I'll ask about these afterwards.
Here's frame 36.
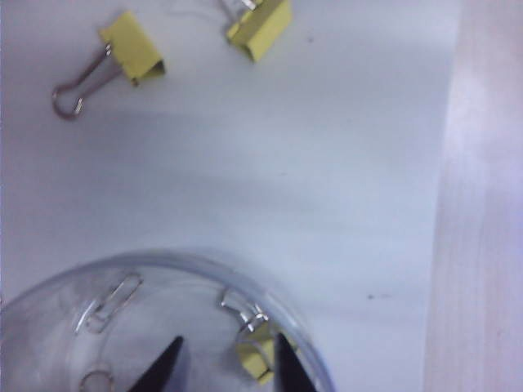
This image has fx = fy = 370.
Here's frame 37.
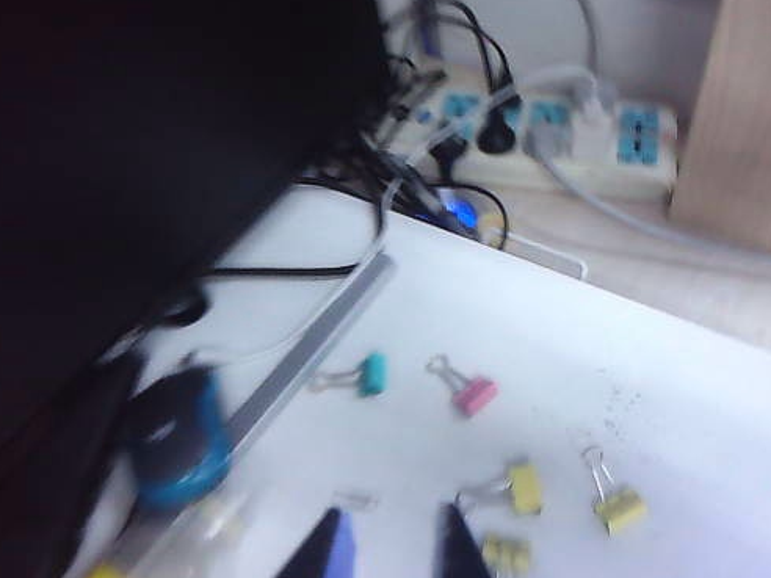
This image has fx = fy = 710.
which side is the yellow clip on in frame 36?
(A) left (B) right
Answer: A
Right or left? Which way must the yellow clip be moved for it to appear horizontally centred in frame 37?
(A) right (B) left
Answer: B
